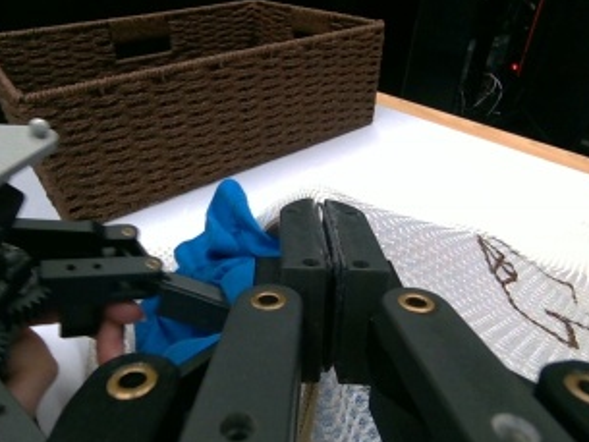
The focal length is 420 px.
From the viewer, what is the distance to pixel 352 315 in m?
0.081

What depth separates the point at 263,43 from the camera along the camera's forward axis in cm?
64.3

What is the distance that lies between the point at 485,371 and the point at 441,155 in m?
0.433

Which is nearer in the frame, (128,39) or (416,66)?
(128,39)

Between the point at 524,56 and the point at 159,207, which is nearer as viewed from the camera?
the point at 159,207

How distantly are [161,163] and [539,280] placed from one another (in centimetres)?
31.3

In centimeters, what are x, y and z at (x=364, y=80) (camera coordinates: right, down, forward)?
(7.9, -16.2, 48.3)

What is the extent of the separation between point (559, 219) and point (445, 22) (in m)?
1.260

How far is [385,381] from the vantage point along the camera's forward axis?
0.238 ft

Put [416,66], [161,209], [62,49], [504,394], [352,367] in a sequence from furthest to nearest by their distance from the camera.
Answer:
[416,66] > [62,49] > [161,209] > [352,367] > [504,394]

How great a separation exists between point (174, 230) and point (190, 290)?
0.192 meters

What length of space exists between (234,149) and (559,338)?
0.305m

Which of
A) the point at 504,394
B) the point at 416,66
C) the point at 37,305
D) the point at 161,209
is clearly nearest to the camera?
the point at 504,394

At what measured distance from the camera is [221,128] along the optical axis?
393 millimetres

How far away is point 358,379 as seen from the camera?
0.085 metres

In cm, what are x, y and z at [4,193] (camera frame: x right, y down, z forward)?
(-9.6, -0.9, 13.5)

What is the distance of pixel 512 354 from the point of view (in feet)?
0.785

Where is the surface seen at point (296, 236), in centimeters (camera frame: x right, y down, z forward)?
(0.0, 0.3, 9.3)

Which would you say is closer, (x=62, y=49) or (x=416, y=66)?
(x=62, y=49)

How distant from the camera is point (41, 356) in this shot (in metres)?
0.177

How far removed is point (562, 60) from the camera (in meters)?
1.439

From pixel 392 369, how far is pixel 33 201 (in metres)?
0.417

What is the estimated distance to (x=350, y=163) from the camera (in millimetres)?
448
